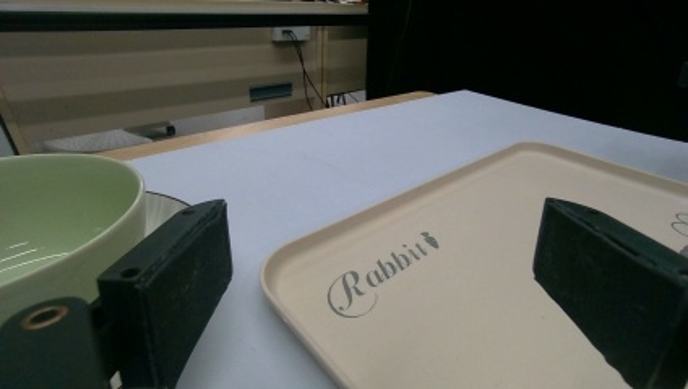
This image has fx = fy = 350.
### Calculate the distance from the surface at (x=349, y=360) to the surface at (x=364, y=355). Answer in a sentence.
Measured point to point, the surface at (x=349, y=360) and the surface at (x=364, y=355) are 8 mm apart.

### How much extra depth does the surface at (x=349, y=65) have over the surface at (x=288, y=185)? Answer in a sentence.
From the viewpoint, the surface at (x=349, y=65) is farther than the surface at (x=288, y=185) by approximately 1352 mm.

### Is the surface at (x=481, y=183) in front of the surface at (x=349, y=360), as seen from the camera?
Nope

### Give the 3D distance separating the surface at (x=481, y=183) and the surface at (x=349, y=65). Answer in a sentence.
Measured point to point, the surface at (x=481, y=183) and the surface at (x=349, y=65) are 1475 mm apart.

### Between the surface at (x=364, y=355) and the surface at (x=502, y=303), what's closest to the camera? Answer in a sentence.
The nearer to the camera, of the surface at (x=364, y=355) and the surface at (x=502, y=303), is the surface at (x=364, y=355).

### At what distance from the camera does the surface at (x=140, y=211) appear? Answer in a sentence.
The camera is separated from the surface at (x=140, y=211) by 157 mm.

